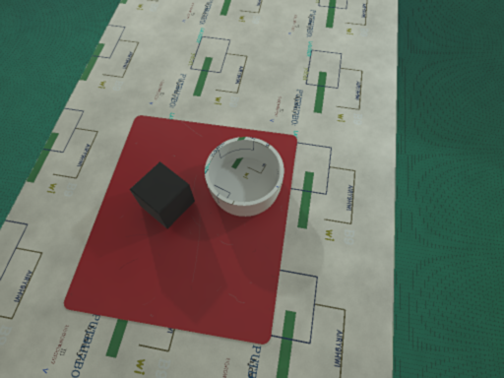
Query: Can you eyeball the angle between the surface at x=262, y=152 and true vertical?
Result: 4 degrees.
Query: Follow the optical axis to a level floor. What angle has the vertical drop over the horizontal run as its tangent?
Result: 63 degrees.
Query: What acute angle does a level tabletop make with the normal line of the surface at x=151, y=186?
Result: 90 degrees.
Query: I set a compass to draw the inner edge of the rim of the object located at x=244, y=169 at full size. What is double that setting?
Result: 3.6 inches.
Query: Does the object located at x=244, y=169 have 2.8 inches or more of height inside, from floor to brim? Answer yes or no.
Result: No.
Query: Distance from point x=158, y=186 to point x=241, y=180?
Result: 4.5 inches.
